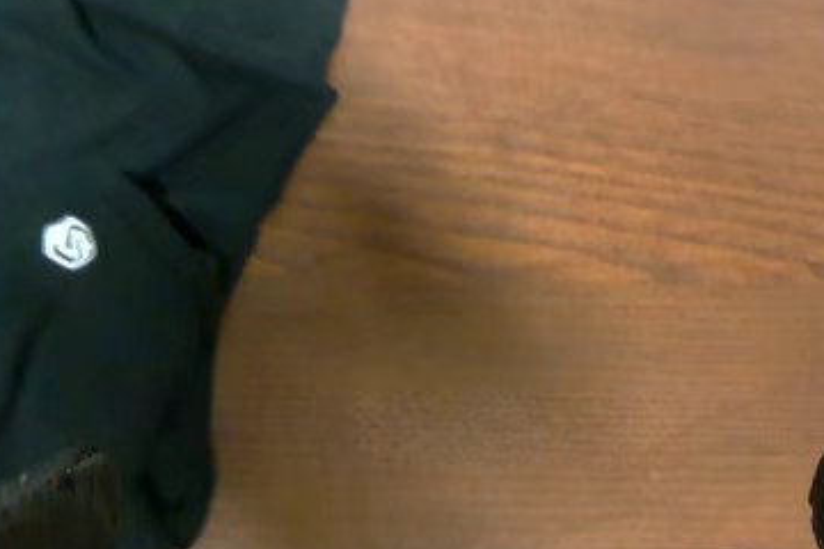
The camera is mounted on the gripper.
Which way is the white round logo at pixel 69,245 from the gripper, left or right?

left

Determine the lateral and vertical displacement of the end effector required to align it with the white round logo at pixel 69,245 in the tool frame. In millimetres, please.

left by 143 millimetres; down by 53 millimetres

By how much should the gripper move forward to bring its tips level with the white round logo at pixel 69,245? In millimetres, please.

163 millimetres

